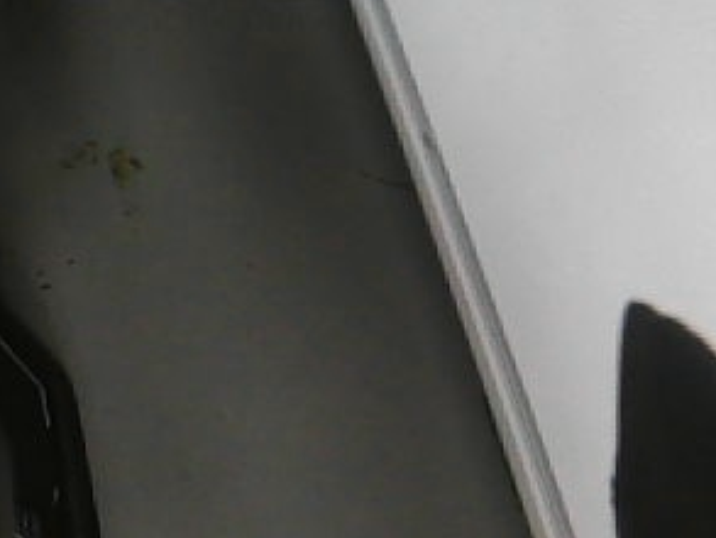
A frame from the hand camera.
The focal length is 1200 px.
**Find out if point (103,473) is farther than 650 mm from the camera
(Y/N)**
Y.

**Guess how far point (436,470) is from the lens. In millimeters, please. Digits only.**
1088

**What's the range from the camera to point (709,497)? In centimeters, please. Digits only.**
9.6

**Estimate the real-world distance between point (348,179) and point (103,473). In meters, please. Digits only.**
0.352

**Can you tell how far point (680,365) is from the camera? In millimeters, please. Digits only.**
108

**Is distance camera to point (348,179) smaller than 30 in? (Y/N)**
N.

